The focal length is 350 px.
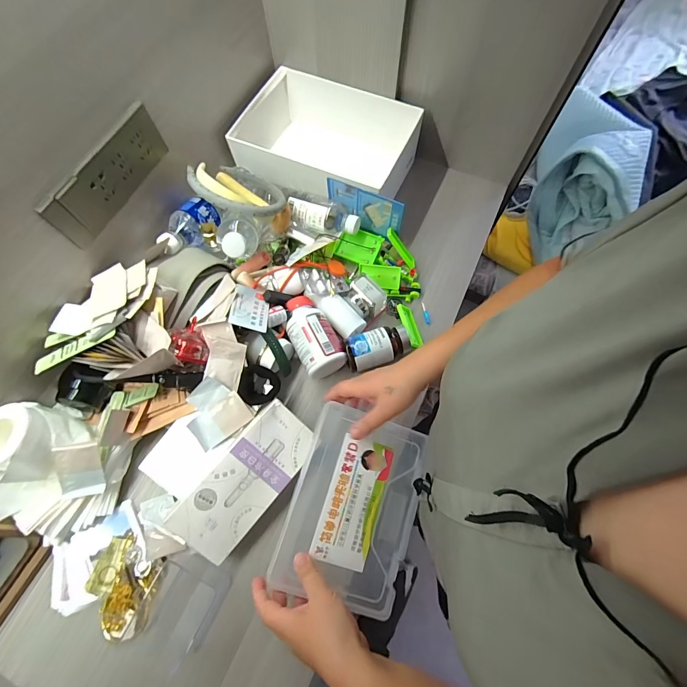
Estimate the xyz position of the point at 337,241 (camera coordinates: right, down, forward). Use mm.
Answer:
(-10, -182, 627)

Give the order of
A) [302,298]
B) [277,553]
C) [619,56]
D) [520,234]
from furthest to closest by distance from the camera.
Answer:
[619,56], [520,234], [302,298], [277,553]

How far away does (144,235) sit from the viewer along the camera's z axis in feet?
1.927

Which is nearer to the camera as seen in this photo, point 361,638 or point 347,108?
point 361,638

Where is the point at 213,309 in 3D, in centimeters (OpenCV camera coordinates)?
(-20.0, -5.3, 53.6)

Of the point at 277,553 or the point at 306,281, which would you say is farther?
the point at 306,281

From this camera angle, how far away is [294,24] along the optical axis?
628mm

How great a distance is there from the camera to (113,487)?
0.496 meters

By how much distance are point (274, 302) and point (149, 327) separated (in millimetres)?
178

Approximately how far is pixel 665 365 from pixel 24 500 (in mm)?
684

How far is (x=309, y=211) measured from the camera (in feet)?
2.006

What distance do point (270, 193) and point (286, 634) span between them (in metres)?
0.639

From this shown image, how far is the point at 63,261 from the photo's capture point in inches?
19.22

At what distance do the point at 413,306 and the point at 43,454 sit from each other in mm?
568

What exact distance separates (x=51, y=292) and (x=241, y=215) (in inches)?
11.05

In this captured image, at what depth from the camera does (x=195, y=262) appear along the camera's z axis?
564mm

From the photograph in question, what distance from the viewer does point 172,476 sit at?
48.7cm

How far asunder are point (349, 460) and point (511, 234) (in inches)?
29.19

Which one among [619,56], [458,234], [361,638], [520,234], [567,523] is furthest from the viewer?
[619,56]

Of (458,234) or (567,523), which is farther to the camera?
(458,234)

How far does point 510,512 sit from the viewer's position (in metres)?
0.218

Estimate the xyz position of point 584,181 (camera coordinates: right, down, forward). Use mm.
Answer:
(526, -353, 762)

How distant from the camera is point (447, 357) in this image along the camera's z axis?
0.419 m
